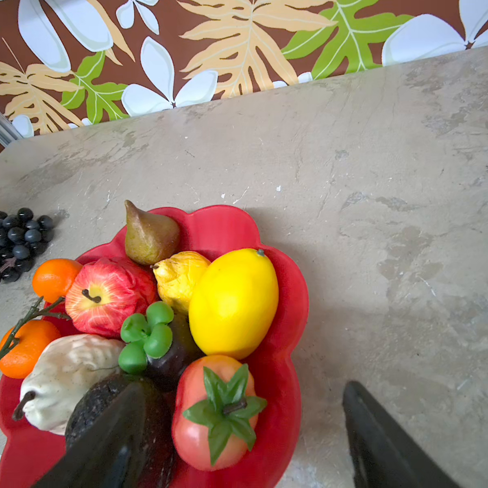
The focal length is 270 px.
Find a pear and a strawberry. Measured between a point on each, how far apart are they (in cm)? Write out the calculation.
Pear: at (149, 234), depth ≈ 24.5 cm
Strawberry: at (214, 418), depth ≈ 15.2 cm
Offset in the image plane ≈ 11.9 cm
Depth offset = 24.5 - 15.2 = 9.3 cm
Straight-line distance = √(offset in the image plane² + depth offset²) = √(11.9² + 9.3²) = 15.1 cm
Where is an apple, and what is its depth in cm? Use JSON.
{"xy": [109, 296], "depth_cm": 22.3}
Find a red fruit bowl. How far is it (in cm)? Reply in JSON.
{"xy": [295, 296], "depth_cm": 19.7}
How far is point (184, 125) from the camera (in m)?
0.480
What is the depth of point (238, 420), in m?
0.154
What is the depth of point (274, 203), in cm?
31.9
